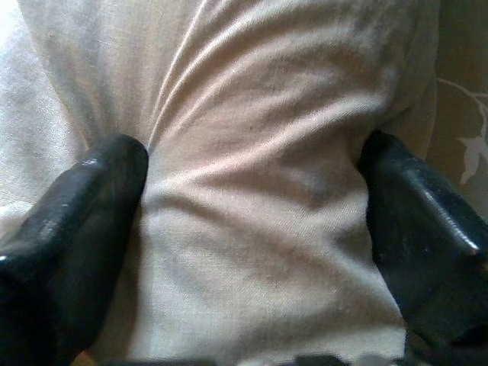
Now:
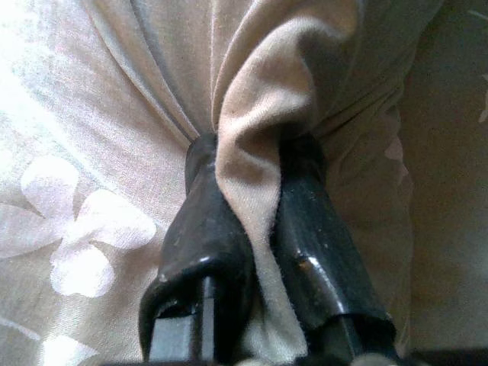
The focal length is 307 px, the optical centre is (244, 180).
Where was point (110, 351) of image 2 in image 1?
out of view
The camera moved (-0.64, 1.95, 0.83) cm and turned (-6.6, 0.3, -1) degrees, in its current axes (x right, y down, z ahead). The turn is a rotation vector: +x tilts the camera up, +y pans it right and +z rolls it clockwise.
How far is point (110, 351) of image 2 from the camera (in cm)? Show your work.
Same point in image 1: out of view, so can't triangulate
Depth ≈ 8.6 cm
